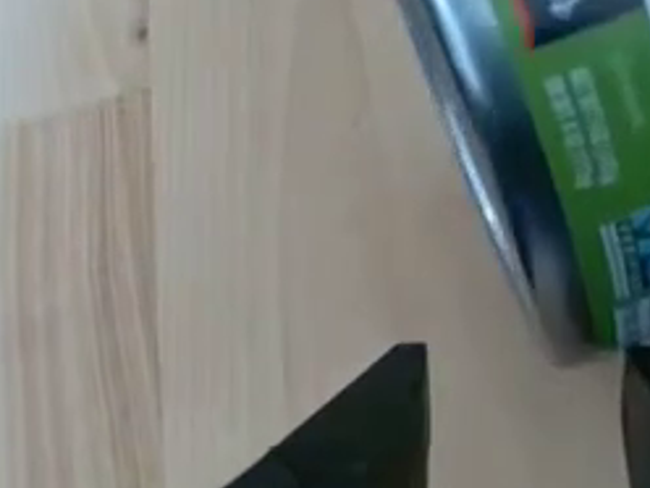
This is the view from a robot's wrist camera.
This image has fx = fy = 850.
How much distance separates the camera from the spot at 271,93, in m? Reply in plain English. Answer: The camera is separated from the spot at 271,93 by 0.186 metres.
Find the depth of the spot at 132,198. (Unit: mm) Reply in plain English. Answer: The camera is separated from the spot at 132,198 by 185 millimetres.
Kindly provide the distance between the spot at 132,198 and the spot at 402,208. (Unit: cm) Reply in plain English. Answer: Taking depth into account, the spot at 132,198 and the spot at 402,208 are 5.8 centimetres apart.
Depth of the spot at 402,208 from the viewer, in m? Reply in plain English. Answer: The spot at 402,208 appears at a camera distance of 0.164 metres.
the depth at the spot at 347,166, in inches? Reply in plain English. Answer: Measured from the camera, the spot at 347,166 is 6.8 inches away.
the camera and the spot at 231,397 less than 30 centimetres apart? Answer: yes
